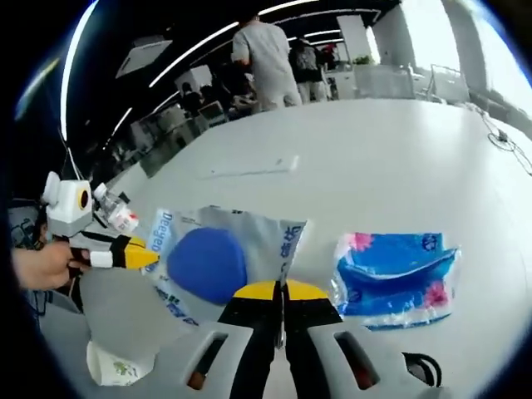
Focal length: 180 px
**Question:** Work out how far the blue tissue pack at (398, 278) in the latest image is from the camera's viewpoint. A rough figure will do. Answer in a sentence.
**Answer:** The range from the camera to the blue tissue pack at (398, 278) in the latest image is 0.12 m.

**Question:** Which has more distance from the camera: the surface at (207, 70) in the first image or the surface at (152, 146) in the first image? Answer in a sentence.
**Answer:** Of the surface at (152, 146) in the first image and the surface at (207, 70) in the first image, the more distant from the viewpoint is the surface at (152, 146) in the first image.

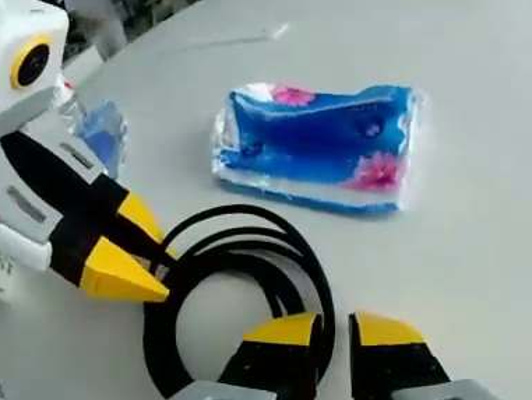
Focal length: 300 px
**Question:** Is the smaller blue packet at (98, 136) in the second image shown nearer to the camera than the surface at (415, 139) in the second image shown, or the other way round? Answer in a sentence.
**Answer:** The surface at (415, 139) in the second image shown and the smaller blue packet at (98, 136) in the second image shown differ in depth, and the closer of them is the surface at (415, 139) in the second image shown.

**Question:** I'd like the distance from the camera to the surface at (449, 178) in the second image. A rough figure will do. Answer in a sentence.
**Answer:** The estimated depth of the surface at (449, 178) in the second image from the camera is 0.15 m.

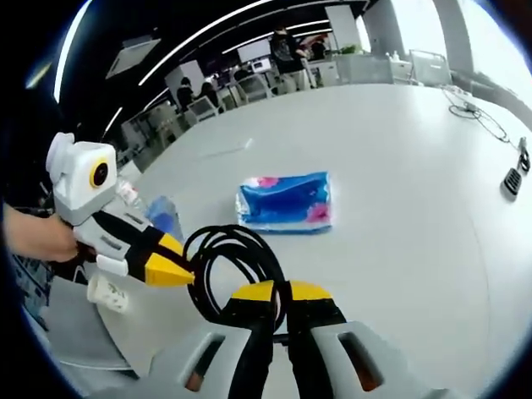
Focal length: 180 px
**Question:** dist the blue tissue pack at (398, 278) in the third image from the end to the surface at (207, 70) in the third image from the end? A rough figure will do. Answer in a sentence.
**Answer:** The blue tissue pack at (398, 278) in the third image from the end and the surface at (207, 70) in the third image from the end are 4.93 m apart.

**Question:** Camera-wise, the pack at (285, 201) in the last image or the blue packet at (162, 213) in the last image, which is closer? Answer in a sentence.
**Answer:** In the comparison between the pack at (285, 201) in the last image and the blue packet at (162, 213) in the last image, the closer to the camera is the pack.

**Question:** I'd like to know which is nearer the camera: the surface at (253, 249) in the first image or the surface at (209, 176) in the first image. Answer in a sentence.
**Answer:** Measured from the camera, the closer of the surface at (253, 249) in the first image and the surface at (209, 176) in the first image is the surface at (253, 249) in the first image.

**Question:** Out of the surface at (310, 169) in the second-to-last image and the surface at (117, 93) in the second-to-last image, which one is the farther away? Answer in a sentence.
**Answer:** Of the two, the surface at (310, 169) in the second-to-last image and the surface at (117, 93) in the second-to-last image, the farther is the surface at (117, 93) in the second-to-last image.

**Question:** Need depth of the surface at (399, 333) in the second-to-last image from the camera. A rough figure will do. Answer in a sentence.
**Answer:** The estimated depth of the surface at (399, 333) in the second-to-last image from the camera is 0.08 m.

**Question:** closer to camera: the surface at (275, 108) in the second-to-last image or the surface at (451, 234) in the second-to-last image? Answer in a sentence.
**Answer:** From the camera's viewpoint, the closer of the surface at (275, 108) in the second-to-last image and the surface at (451, 234) in the second-to-last image is the surface at (451, 234) in the second-to-last image.

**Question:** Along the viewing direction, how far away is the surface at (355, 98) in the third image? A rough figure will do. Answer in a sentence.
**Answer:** From the lens, the surface at (355, 98) in the third image is about 0.52 m away.

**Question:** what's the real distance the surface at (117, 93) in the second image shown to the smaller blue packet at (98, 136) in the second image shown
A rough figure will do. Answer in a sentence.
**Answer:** The distance of the surface at (117, 93) in the second image shown from the smaller blue packet at (98, 136) in the second image shown is about 0.19 m.

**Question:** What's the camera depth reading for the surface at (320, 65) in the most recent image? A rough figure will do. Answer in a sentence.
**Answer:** The distance between the lens and the surface at (320, 65) in the most recent image is 2.15 m.

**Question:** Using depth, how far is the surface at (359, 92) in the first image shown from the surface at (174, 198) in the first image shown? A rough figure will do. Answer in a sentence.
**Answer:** The surface at (359, 92) in the first image shown and the surface at (174, 198) in the first image shown sit about 2.03 m from each other.

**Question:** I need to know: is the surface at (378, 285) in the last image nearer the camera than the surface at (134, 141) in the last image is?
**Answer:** Yes.

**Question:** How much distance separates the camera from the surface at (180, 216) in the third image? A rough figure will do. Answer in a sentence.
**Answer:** The camera is separated from the surface at (180, 216) in the third image by 0.35 m.

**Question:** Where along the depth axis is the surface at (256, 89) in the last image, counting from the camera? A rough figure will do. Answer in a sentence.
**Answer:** The range from the camera to the surface at (256, 89) in the last image is 2.41 m.

